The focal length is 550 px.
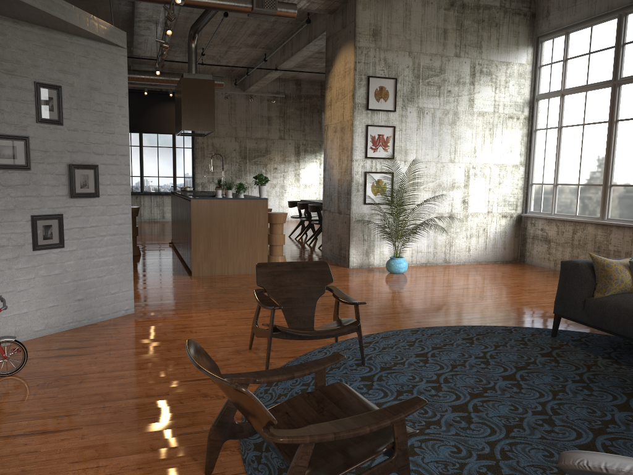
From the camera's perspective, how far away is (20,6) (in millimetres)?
4543

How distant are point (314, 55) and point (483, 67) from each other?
24.6 feet

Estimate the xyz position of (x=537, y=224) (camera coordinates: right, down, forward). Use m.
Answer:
(4.26, -0.58, 10.56)

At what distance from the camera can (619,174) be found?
8.85 m

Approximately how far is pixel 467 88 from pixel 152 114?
1231 cm

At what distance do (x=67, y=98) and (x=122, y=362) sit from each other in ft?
8.83

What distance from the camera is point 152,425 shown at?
3.50 metres

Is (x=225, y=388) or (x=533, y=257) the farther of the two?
(x=533, y=257)

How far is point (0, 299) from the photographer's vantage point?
14.3 feet

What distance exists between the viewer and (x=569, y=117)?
9822mm

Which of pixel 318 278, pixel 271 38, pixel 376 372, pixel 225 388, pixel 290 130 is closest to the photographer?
pixel 225 388

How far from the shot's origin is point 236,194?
35.1ft

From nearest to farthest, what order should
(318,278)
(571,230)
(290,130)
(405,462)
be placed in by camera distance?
(405,462) → (318,278) → (571,230) → (290,130)

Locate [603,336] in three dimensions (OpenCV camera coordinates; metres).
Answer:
(3.02, 0.85, 5.75)

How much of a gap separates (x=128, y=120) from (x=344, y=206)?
4.76 m

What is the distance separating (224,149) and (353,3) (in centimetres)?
1122

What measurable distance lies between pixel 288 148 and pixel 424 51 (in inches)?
443

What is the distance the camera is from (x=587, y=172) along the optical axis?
9.46 meters

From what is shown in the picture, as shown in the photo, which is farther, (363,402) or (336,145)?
(336,145)

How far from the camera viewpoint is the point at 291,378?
9.67ft

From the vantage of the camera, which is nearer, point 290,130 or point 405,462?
point 405,462

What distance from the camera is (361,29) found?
937cm

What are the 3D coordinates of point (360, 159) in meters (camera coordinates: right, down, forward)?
(0.77, -1.68, 9.68)
